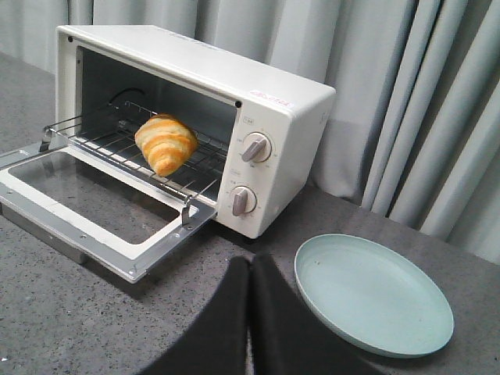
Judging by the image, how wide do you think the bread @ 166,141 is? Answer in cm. Around 7.2 cm
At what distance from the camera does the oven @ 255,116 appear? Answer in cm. Around 44.9 cm
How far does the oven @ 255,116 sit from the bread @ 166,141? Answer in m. Around 0.137 m
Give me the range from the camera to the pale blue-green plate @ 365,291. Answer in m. Around 0.502 m
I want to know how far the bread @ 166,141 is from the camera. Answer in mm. Around 512 mm
